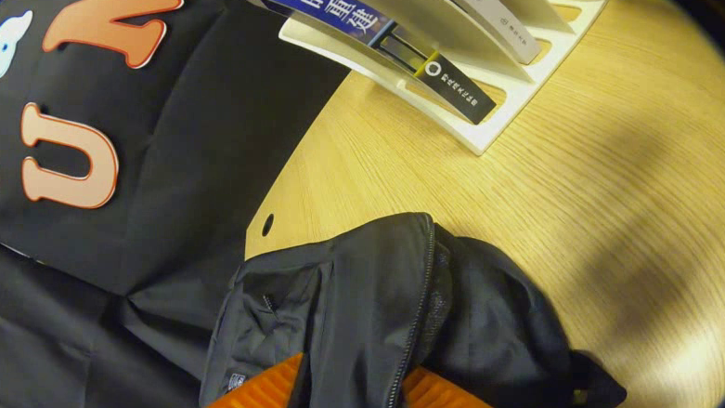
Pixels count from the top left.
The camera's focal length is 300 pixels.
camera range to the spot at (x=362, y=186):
39.7 cm
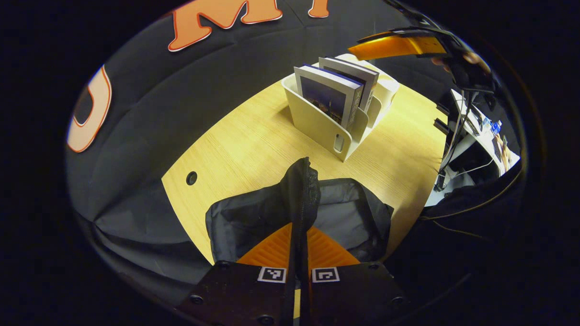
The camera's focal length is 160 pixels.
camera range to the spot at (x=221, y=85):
43.8 cm
